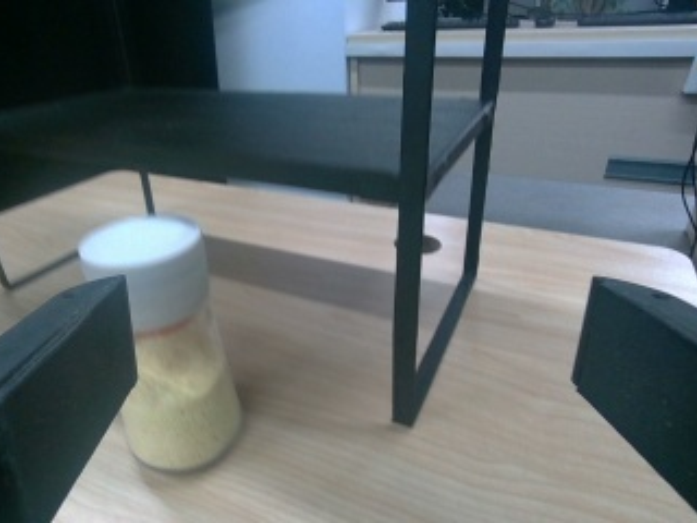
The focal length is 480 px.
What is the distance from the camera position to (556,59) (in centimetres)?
152.9

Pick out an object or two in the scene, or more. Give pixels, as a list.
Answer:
- jar [166,351]

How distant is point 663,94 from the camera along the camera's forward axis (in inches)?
58.52

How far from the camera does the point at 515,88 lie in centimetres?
160.3

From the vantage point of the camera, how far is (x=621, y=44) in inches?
56.65

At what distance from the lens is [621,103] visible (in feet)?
5.009

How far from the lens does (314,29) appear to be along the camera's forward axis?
1784mm

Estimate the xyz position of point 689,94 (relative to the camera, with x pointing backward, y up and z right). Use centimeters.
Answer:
(-146.3, 48.9, 99.4)

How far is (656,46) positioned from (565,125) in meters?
0.303

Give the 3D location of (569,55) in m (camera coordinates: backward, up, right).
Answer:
(-1.493, 0.628, 0.670)

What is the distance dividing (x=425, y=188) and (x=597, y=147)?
162.7cm

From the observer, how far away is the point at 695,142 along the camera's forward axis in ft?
4.917

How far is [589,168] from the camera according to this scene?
5.369ft

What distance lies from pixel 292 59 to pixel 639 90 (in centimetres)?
119.6
